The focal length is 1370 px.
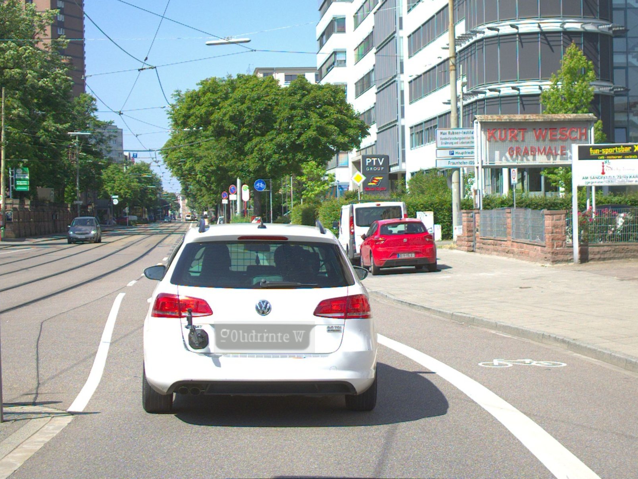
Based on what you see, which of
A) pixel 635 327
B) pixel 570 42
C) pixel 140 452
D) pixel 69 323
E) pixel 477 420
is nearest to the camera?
pixel 140 452

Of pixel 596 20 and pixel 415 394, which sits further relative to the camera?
pixel 596 20

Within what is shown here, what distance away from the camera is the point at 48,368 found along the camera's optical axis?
13763 mm

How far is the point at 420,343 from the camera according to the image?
53.5 feet

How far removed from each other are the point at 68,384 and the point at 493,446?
188 inches

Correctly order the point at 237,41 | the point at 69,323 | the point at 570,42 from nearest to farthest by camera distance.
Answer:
the point at 69,323, the point at 237,41, the point at 570,42

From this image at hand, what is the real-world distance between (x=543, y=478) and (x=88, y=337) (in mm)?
10508

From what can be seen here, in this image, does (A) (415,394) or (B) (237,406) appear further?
(A) (415,394)

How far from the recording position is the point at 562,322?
1805cm

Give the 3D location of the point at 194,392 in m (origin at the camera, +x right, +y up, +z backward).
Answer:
(-0.82, -0.99, -8.95)

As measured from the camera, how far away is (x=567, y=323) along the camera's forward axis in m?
18.2

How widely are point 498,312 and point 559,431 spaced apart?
10677 millimetres

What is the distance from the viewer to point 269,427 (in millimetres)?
9514

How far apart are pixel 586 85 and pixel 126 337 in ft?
164

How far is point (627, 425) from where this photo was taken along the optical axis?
32.3ft

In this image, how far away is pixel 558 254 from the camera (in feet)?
112

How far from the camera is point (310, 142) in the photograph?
72.6 meters

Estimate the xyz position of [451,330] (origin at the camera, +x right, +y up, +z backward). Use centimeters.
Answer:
(176, -120, -1820)

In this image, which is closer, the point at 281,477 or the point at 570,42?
the point at 281,477

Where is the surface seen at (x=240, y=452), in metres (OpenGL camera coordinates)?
(-0.50, -1.35, -8.72)

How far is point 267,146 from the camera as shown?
2777 inches

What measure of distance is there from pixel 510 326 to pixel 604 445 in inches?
383

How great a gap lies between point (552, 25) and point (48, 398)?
5963 centimetres
